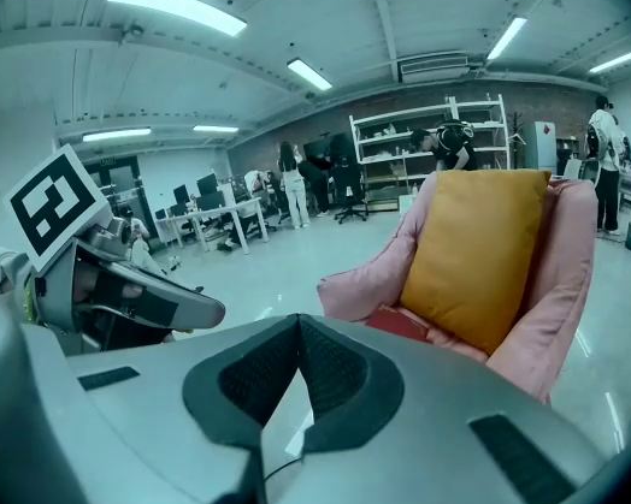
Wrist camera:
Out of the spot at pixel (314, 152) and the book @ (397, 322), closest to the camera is the book @ (397, 322).
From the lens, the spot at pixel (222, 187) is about 2.22 m away.
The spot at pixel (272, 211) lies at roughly 4.07 m from the camera.
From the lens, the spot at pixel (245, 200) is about 2.51 m away.
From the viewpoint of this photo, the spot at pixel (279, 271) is 1.99 m away.
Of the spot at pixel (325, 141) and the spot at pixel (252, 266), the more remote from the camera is the spot at pixel (325, 141).
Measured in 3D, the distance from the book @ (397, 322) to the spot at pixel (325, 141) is 3.90 m.
